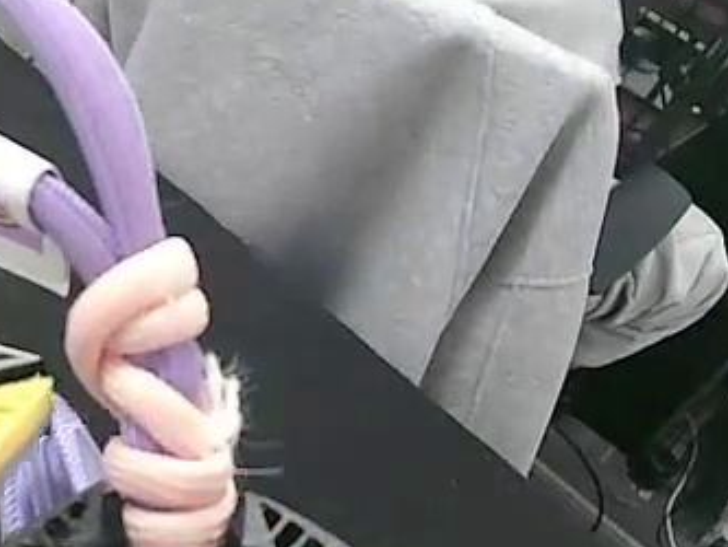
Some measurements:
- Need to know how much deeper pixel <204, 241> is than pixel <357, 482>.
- 85mm
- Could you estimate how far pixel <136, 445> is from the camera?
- 122mm
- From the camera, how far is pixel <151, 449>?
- 122mm
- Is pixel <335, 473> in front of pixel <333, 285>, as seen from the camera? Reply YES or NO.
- YES
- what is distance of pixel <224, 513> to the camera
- 122mm
